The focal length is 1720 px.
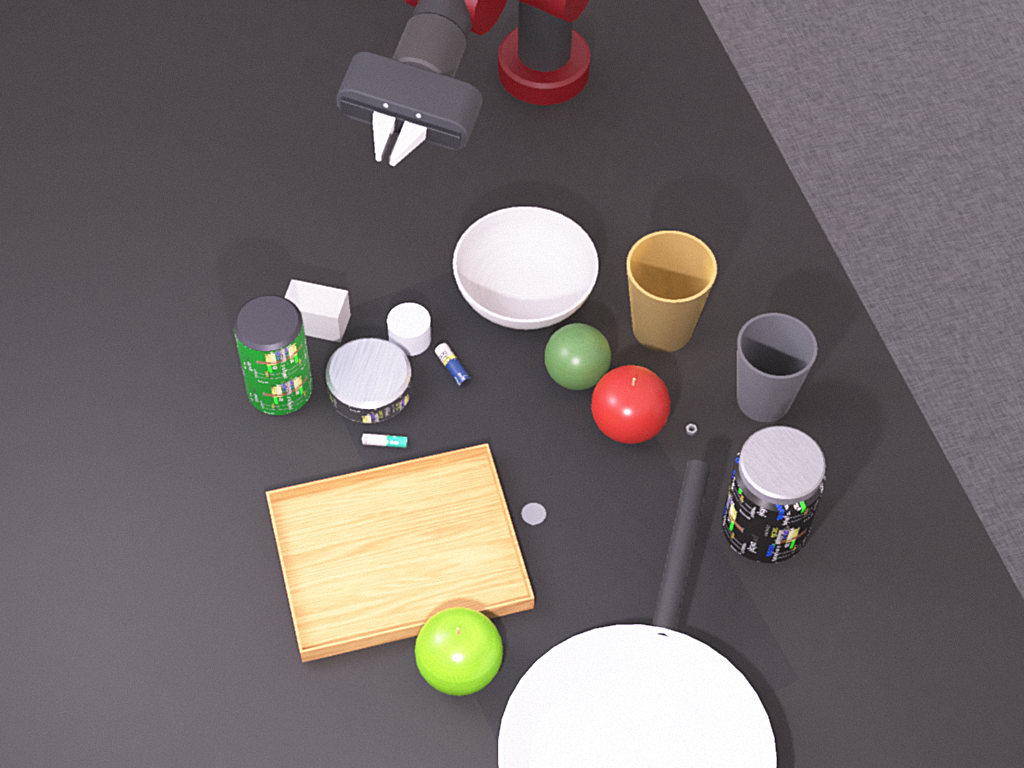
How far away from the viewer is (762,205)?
6.176 feet

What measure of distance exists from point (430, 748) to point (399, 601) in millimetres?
147

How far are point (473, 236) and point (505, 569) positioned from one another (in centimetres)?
37.4

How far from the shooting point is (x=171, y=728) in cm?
154.0

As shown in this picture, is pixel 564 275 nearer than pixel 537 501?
No

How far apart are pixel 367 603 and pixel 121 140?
64.7cm

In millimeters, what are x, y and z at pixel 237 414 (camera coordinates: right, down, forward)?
(-275, 31, 1725)

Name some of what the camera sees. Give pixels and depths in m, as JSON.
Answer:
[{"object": "tray", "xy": [396, 550], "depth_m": 1.639}, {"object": "coin", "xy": [533, 514], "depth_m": 1.663}]

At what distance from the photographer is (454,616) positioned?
1529 millimetres

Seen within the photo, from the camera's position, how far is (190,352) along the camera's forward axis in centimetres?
176.5

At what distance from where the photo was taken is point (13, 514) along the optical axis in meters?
1.66

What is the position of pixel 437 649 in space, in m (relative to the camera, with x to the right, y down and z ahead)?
(-0.066, 0.234, 1.513)

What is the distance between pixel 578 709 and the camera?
155.1cm

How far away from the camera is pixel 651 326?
173.1 cm

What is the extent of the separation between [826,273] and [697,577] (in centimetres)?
39.6

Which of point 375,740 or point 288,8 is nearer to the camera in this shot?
point 375,740

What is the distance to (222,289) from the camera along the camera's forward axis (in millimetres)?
1810

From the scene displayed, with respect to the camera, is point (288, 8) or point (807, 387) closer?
point (807, 387)
